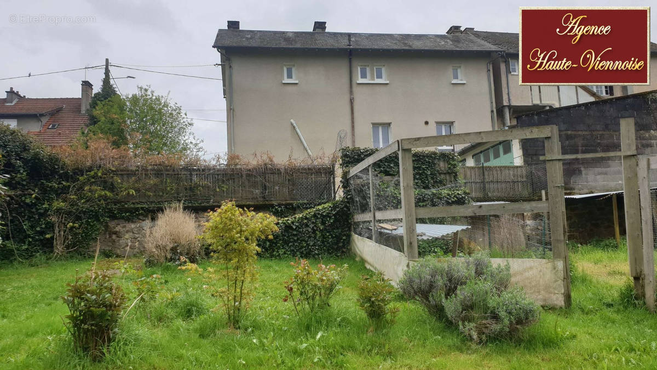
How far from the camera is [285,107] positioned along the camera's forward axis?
17.2 m

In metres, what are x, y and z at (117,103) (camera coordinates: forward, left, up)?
(19.61, 10.05, 3.86)

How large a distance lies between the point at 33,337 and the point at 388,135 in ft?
50.4

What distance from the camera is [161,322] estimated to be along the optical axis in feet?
14.9

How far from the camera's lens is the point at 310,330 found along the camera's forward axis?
4141 millimetres

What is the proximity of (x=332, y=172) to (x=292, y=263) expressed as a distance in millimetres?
7002

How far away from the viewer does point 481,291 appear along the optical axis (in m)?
3.91

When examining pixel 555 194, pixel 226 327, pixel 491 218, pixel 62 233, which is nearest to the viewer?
pixel 226 327

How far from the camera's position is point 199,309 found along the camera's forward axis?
4871 mm

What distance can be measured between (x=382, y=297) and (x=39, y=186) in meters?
9.35

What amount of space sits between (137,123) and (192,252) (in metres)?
13.5

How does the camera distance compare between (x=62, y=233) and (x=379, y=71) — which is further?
(x=379, y=71)

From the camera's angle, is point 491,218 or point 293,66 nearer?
point 491,218

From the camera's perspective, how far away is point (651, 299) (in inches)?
177

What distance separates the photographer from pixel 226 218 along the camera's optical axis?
14.0 ft

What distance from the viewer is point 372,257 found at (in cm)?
780

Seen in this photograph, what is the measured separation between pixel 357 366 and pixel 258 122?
14.4 m

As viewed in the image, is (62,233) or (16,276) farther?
(62,233)

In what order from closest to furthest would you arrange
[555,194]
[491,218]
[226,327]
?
[226,327], [555,194], [491,218]

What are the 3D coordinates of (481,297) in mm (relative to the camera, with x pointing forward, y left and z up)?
(3900, -1450, -1064)

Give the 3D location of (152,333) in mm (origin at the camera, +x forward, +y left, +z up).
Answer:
(4027, 1722, -1452)

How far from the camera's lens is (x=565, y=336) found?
12.6ft

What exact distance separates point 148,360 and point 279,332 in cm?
121
